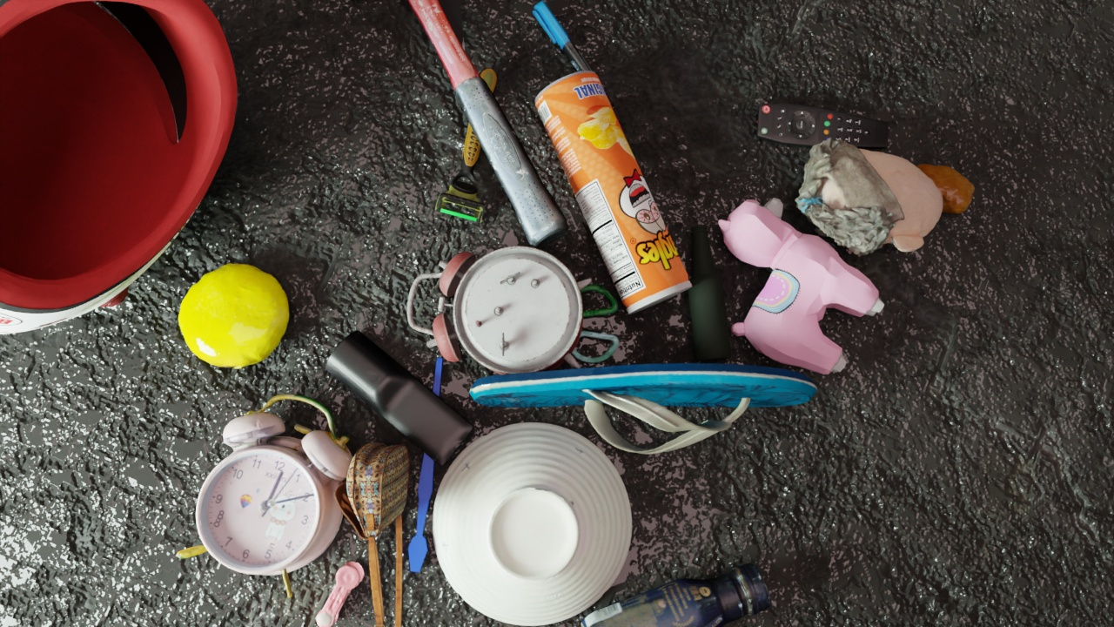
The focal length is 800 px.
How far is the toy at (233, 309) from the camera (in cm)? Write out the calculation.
Edges: (178, 316), (289, 316)
Real span parallel to the image plane ≈ 9.8 cm
Apparent span = 289 − 178 = 111 px
Depth = focal length × real span ÷ apparent span = 800 × 9.8 ÷ 111 = 70.6 cm
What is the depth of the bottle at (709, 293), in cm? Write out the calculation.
Edges: (698, 225), (713, 361)
Real span parallel to the image plane ≈ 12.4 cm
Apparent span = √((713 − 698)² + (361 − 225)²) = 137 px
Depth = focal length × real span ÷ apparent span = 800 × 12.4 ÷ 137 = 72.4 cm
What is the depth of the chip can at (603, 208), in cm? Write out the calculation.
Edges: (560, 77), (661, 301)
Real span parallel to the image plane ≈ 22.0 cm
Apparent span = √((661 − 560)² + (301 − 77)²) = 246 px
Depth = focal length × real span ÷ apparent span = 800 × 22.0 ÷ 246 = 71.5 cm
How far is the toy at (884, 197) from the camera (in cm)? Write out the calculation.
Edges: (805, 163), (968, 206)
Real span parallel to the image plane ≈ 15.2 cm
Apparent span = √((968 − 805)² + (206 − 163)²) = 169 px
Depth = focal length × real span ÷ apparent span = 800 × 15.2 ÷ 169 = 72.0 cm
